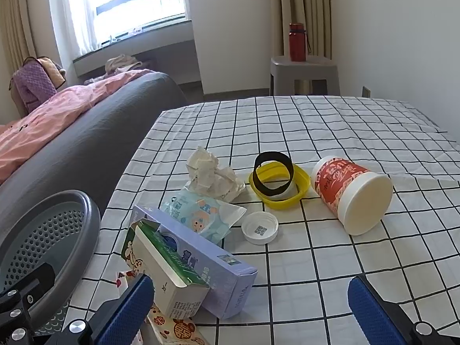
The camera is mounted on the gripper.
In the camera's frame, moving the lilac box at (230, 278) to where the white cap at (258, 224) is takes 0.9 inches right, 1.3 inches up and 3.9 inches forward.
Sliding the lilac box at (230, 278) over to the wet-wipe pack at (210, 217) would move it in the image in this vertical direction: up.
